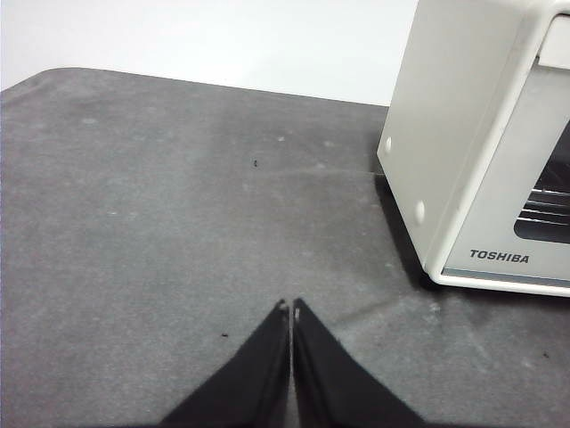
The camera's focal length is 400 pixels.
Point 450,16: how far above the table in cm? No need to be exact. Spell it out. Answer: Eighteen centimetres
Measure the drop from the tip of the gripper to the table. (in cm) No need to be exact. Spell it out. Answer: Twelve centimetres
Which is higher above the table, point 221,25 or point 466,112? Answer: Point 466,112
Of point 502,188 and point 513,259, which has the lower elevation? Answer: Point 513,259
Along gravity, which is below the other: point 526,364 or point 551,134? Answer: Point 526,364
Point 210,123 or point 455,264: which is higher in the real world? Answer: Point 455,264
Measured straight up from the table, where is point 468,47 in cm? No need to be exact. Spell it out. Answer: Seventeen centimetres
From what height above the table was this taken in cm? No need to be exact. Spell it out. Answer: Twenty-one centimetres
